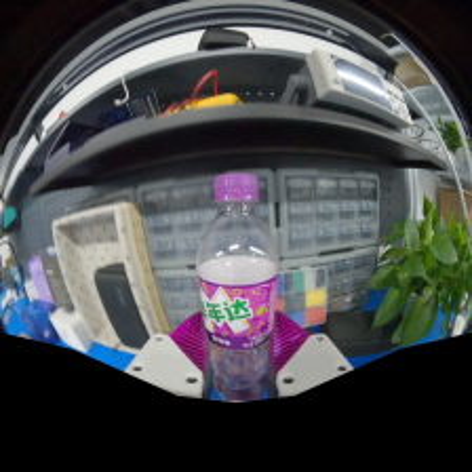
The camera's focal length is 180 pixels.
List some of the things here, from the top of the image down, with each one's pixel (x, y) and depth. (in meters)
- yellow multimeter: [224, 100], 0.225 m
- clear plastic drawer cabinet: [321, 213], 0.361 m
- clear plastic drawer cabinet: [175, 213], 0.351 m
- beige foam tray: [89, 241], 0.343 m
- clear plastic drawer cabinet: [348, 272], 0.396 m
- black plastic case: [112, 285], 0.284 m
- clear plastic drawer cabinet: [180, 289], 0.390 m
- colorful plastic organizer: [302, 293], 0.344 m

